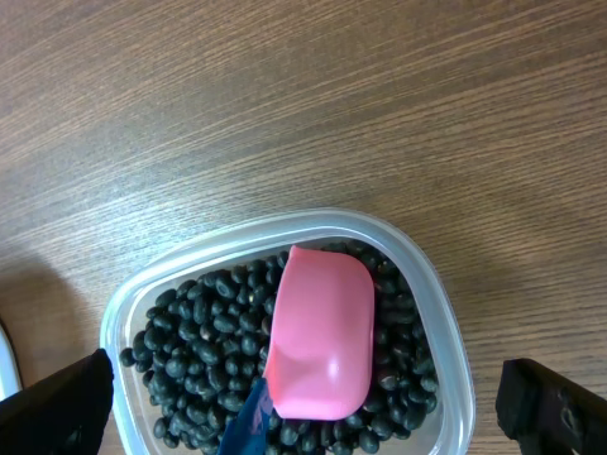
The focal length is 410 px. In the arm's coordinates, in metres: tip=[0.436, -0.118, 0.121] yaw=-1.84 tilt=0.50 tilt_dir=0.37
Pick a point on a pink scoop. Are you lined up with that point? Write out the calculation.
Pink scoop: pixel (320, 353)
Going straight down, the gripper lands at: (373, 305)
Offset right in the picture ~ -0.016 m
Offset up in the picture ~ -0.016 m
Picture right, in the arm's axes = (cos(yaw), sin(yaw)) = (cos(-1.84), sin(-1.84)) = (-0.266, -0.964)
Picture up, in the arm's axes = (-sin(yaw), cos(yaw)) = (0.964, -0.266)
Move = offset right * picture right + offset up * picture up = -0.016 * (-0.266, -0.964) + (-0.016) * (0.964, -0.266) = (-0.011, 0.020) m
New position = tip + move = (0.436, -0.118) + (-0.011, 0.020) = (0.425, -0.098) m
Length of the move = sqrt((-0.011)**2 + 0.020**2) = 0.023 m
Lined up (within 0.02 m)? 0.023 >= 0.02, so no
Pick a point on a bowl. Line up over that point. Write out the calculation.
Bowl: pixel (244, 242)
Going straight down, the gripper lands at: (373, 305)
Offset right in the picture ~ -0.054 m
Offset up in the picture ~ 0.026 m
Picture right, in the arm's axes = (cos(yaw), sin(yaw)) = (cos(-1.84), sin(-1.84)) = (-0.266, -0.964)
Picture up, in the arm's axes = (-sin(yaw), cos(yaw)) = (0.964, -0.266)
Move = offset right * picture right + offset up * picture up = -0.054 * (-0.266, -0.964) + 0.026 * (0.964, -0.266) = (0.039, 0.045) m
New position = tip + move = (0.436, -0.118) + (0.039, 0.045) = (0.475, -0.073) m
Length of the move = sqrt(0.039**2 + 0.045**2) = 0.060 m
Lined up to begin with (within 0.02 m)? 0.060 >= 0.02, so no
